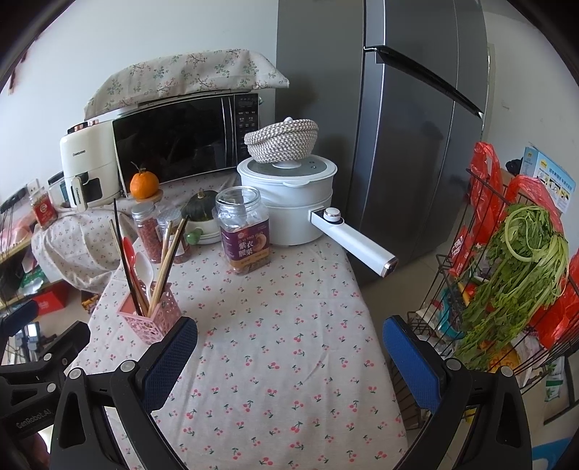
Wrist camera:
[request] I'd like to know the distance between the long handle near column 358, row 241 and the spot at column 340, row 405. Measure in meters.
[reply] 0.278 meters.
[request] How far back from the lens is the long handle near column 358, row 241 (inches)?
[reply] 15.4 inches.
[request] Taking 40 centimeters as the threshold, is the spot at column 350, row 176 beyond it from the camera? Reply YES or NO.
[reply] YES.
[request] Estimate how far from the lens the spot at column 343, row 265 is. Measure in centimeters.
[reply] 49.4 centimeters.
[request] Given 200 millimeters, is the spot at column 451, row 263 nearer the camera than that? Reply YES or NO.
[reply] NO.
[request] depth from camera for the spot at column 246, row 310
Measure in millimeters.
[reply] 394 millimeters.
